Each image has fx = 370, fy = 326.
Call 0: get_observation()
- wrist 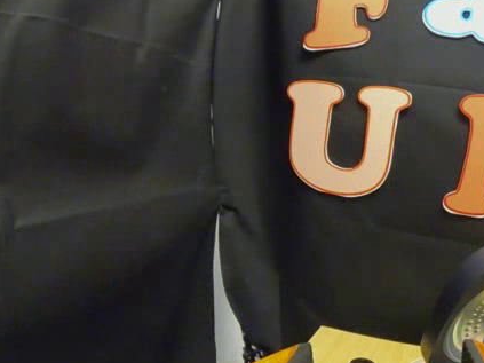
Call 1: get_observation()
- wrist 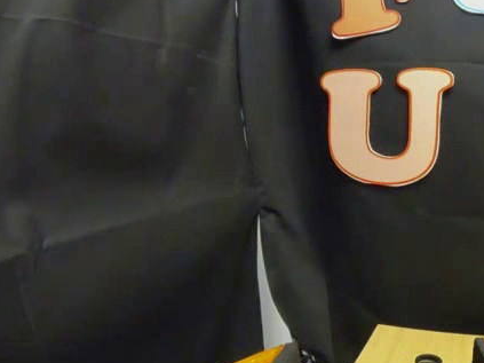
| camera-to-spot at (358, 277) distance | 38 inches. |
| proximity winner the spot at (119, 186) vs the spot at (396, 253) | The spot at (119, 186). |
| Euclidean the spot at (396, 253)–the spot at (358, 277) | 7 inches. |
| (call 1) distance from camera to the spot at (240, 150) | 42 inches. |
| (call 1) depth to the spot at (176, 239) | 32 inches. |
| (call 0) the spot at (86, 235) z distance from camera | 28 inches. |
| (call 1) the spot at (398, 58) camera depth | 31 inches. |
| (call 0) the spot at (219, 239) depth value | 45 inches. |
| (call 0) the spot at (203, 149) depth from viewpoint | 43 inches. |
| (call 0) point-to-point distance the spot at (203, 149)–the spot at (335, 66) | 18 inches. |
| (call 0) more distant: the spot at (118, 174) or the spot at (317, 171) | The spot at (317, 171). |
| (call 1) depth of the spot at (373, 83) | 33 inches. |
